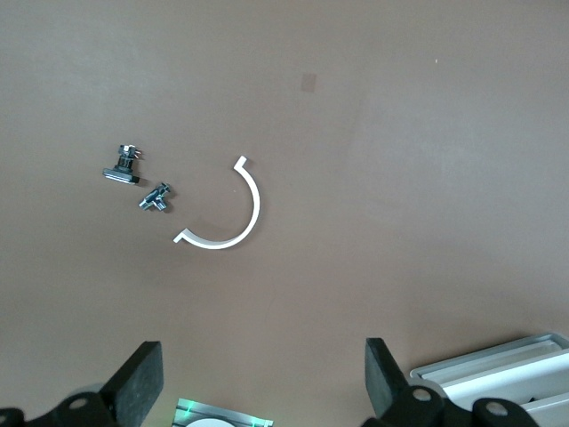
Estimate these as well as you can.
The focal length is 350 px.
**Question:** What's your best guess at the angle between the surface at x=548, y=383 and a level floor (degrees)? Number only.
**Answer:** 22

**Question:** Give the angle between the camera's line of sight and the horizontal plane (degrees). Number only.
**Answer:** 81

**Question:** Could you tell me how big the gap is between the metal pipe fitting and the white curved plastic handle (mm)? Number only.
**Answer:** 48

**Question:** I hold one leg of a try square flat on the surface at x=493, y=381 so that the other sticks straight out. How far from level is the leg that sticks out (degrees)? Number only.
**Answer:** 88

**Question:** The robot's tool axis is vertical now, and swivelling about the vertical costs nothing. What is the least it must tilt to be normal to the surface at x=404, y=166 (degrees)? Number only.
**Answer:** 0

